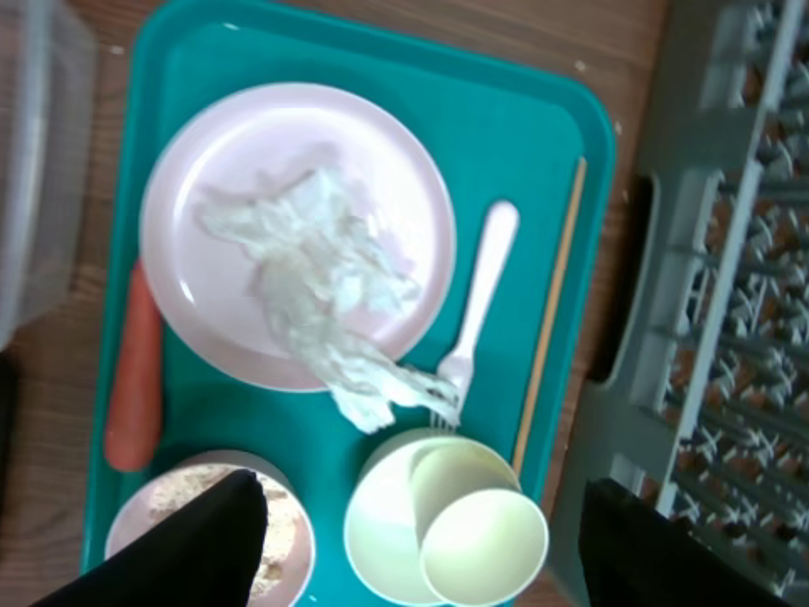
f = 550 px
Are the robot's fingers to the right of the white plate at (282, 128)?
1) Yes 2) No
1
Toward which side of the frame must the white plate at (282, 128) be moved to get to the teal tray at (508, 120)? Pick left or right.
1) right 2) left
1
